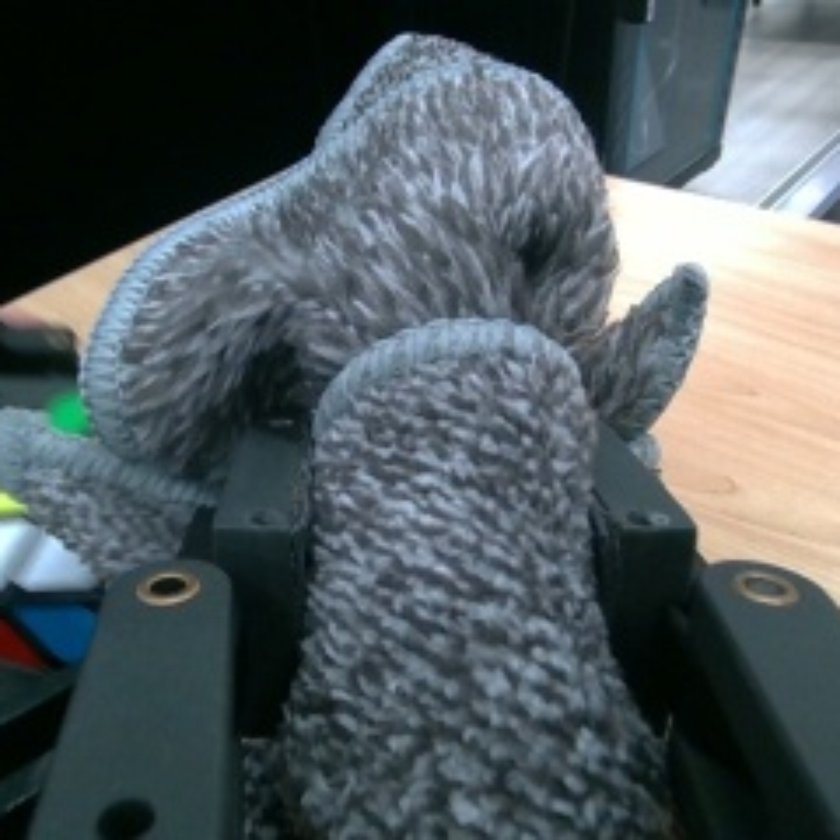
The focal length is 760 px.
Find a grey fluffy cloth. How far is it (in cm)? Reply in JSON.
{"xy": [379, 295], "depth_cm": 9.0}
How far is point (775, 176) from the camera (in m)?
1.870
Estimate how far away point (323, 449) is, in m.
0.084
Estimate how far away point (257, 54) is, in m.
1.161
